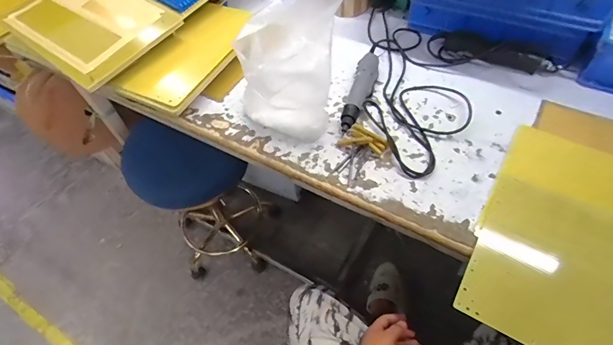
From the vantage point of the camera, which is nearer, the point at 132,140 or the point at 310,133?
the point at 310,133

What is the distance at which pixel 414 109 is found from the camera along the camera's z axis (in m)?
0.69

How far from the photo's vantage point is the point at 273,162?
2.142 feet

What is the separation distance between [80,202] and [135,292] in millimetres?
520

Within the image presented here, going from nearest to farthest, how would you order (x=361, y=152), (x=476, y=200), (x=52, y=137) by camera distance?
(x=476, y=200) < (x=361, y=152) < (x=52, y=137)

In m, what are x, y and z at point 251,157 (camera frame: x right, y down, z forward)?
(-0.102, -0.029, 0.674)

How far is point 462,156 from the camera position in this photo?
24.68 inches

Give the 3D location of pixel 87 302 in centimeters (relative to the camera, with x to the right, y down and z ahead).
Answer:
(-79.1, 47.2, 131.1)

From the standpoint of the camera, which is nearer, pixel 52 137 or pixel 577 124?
pixel 577 124

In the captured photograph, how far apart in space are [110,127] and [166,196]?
308 mm

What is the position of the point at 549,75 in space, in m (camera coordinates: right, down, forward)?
(0.457, -0.183, 0.682)

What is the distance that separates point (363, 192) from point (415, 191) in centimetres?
8.5

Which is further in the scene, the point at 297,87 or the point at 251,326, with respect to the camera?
the point at 251,326

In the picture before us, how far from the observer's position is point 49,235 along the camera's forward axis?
1507 mm

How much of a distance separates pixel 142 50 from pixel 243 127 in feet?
0.89

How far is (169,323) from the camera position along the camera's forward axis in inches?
48.84

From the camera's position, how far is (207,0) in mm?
832

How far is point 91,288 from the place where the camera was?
4.475 ft

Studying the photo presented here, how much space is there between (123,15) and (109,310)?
100.9 cm

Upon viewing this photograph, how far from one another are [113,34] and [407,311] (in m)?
1.02

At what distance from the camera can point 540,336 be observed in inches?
17.63

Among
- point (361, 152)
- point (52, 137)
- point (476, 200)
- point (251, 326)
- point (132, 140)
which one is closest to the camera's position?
point (476, 200)

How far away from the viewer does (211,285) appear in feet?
4.19
